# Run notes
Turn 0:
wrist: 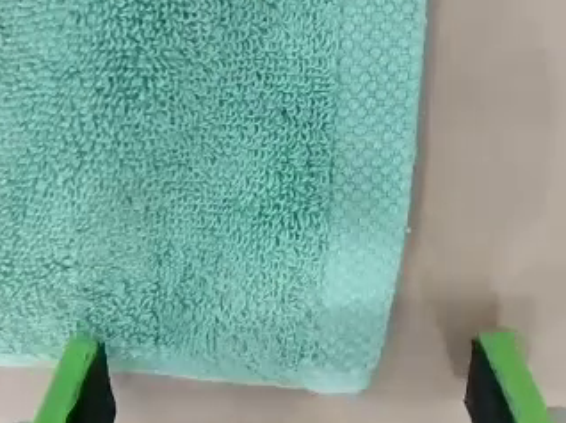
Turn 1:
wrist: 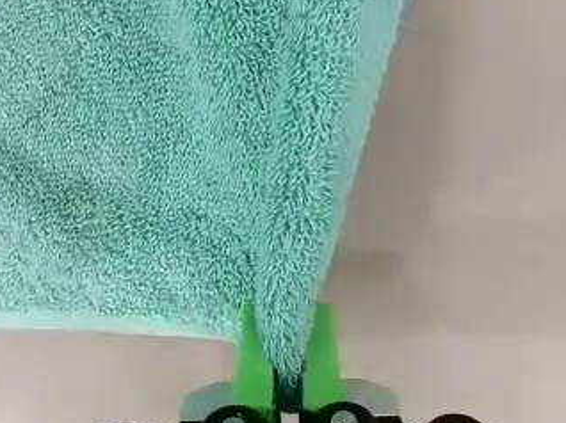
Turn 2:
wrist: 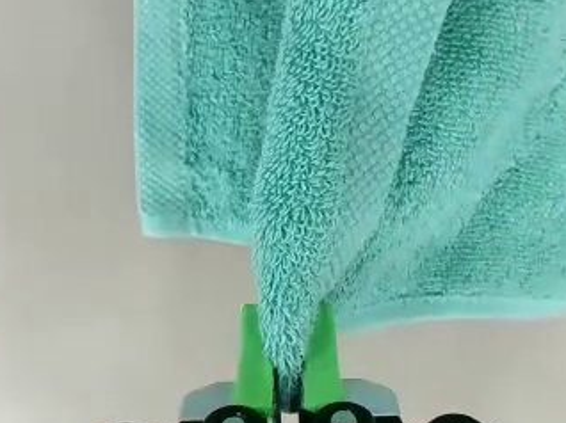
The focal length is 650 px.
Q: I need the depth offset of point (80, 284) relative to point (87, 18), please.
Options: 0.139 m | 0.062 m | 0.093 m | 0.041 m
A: 0.041 m
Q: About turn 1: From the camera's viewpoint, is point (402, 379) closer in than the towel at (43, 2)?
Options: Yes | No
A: No
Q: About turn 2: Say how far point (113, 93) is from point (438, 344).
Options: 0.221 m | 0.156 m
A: 0.156 m
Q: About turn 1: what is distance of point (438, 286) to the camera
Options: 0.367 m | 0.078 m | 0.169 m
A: 0.169 m
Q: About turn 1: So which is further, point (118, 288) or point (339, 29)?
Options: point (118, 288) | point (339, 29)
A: point (118, 288)
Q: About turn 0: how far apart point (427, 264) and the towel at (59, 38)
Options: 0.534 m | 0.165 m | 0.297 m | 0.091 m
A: 0.091 m
